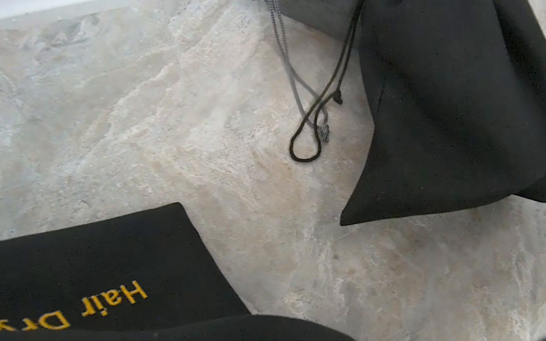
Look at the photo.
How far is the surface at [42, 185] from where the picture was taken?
0.310 metres
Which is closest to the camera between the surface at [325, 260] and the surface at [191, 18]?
the surface at [325, 260]
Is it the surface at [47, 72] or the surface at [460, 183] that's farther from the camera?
the surface at [47, 72]
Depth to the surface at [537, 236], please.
0.283 metres
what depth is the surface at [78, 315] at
0.242 metres
